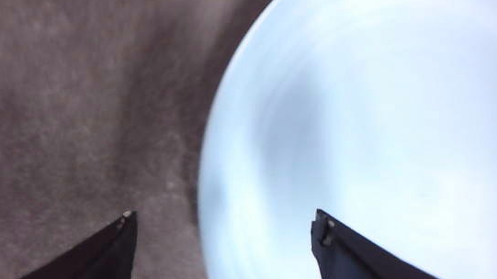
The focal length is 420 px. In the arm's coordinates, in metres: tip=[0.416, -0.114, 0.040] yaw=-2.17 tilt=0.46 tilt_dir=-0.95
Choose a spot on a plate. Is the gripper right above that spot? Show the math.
Plate: pixel (362, 106)
Spot straight below the gripper: (220, 221)
Error right in the picture: about 0.061 m
Error up in the picture: about 0.044 m
Picture right, in the arm's axes = (cos(yaw), sin(yaw)) = (cos(-2.17), sin(-2.17)) = (-0.564, -0.826)
Picture up, in the arm's axes = (-sin(yaw), cos(yaw)) = (0.826, -0.564)
Move = error right * picture right + error up * picture up = 0.061 * (-0.564, -0.826) + 0.044 * (0.826, -0.564) = (0.002, -0.075) m
Goal = tip + move = (0.416, -0.114) + (0.002, -0.075) = (0.418, -0.189) m
Length of the move = sqrt(0.002^2 + (-0.075)^2) = 0.075 m
Lined up (within 0.02 m)? 0.075 >= 0.02, so no
